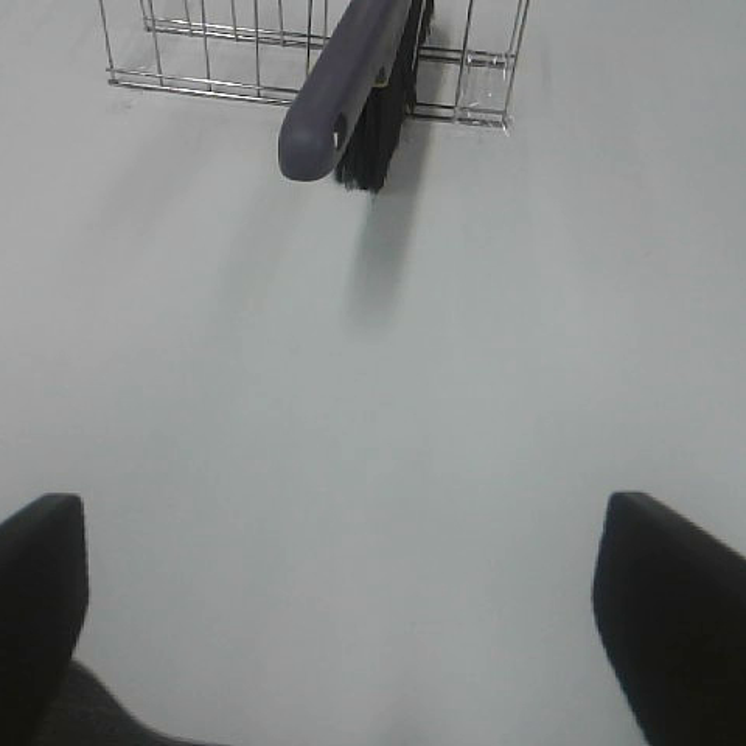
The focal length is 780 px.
### How far is it, along the gripper's heading, from the fingertips to the handle?
A) 8.3 in B) 12.1 in
B

### Within 2 in, is the end effector aimed at the handle?
A) No B) Yes
A

